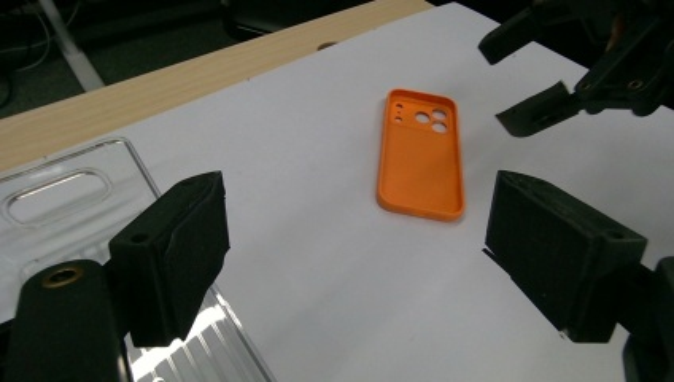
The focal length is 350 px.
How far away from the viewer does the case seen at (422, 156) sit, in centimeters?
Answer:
Roughly 33.3 centimetres
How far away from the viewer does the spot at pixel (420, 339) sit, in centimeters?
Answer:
Roughly 23.0 centimetres
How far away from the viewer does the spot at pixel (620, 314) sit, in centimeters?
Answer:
Roughly 7.0 centimetres
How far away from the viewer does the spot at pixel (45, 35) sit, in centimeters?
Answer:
Roughly 137.5 centimetres
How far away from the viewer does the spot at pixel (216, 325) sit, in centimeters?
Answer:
Roughly 22.0 centimetres
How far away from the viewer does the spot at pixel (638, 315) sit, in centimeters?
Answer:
Roughly 6.5 centimetres
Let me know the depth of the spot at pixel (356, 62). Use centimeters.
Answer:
Roughly 42.0 centimetres
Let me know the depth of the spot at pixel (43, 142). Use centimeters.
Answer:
Roughly 32.1 centimetres
